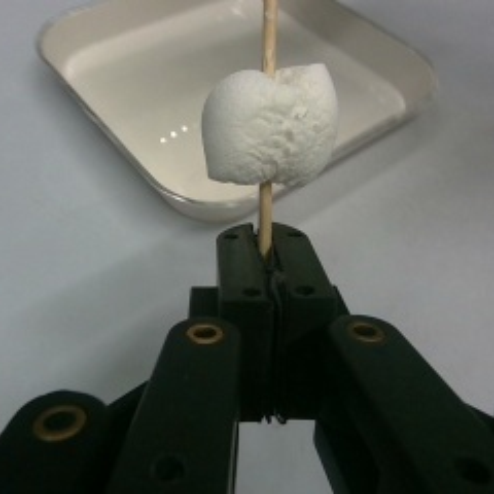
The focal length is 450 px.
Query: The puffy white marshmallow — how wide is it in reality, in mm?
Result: 31
